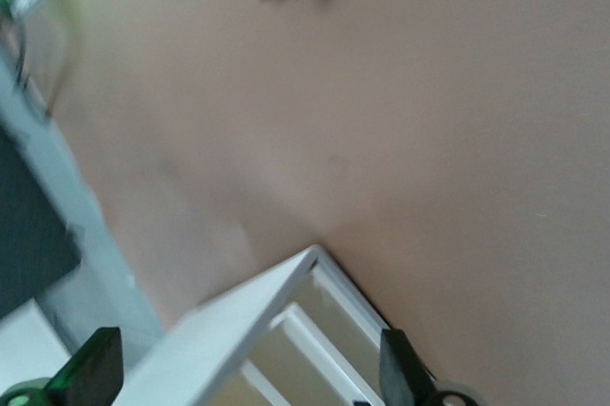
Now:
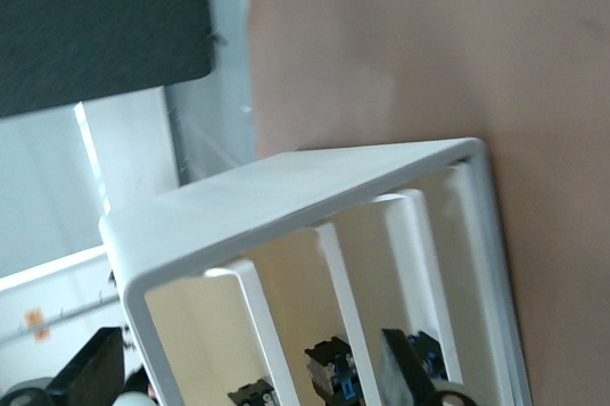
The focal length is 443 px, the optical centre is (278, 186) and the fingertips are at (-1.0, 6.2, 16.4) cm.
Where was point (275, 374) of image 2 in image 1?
out of view
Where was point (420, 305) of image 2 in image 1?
[341, 381]
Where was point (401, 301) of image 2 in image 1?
[329, 387]
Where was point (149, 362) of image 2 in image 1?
out of view
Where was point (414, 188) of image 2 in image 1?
[292, 301]
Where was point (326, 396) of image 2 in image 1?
out of view
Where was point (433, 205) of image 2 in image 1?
[312, 305]
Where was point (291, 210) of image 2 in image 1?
[216, 366]
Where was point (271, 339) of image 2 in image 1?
out of view
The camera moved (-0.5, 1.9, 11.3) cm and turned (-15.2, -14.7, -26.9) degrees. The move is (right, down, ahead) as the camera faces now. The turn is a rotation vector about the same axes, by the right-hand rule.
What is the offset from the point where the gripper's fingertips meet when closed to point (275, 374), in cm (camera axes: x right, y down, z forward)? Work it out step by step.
Match in image 1: out of view, so can't triangulate
Depth by eye ≈ 27.5 cm
Right of the camera = (x - centre x) × depth / focal length = (275 - 278) × 27.5 / 443 = -0.2 cm
Down from the camera = (y - centre y) × depth / focal length = (374 - 186) × 27.5 / 443 = 11.7 cm
From the fingertips = (right, down, depth) - fingertips = (-0.2, 11.7, 27.5) - (-1.0, 6.2, 16.4) = (0.8, 5.5, 11.1) cm
Between the fingers? no
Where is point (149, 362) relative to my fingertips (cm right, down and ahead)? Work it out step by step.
Match in image 1: out of view, so can't triangulate
Depth by eye ≈ 25.0 cm
Right of the camera = (x - centre x) × depth / focal length = (149 - 278) × 25.0 / 443 = -7.3 cm
Down from the camera = (y - centre y) × depth / focal length = (362 - 186) × 25.0 / 443 = 9.9 cm
From the fingertips = (right, down, depth) - fingertips = (-7.3, 9.9, 25.0) - (-1.0, 6.2, 16.4) = (-6.3, 3.7, 8.6) cm
Between the fingers? no
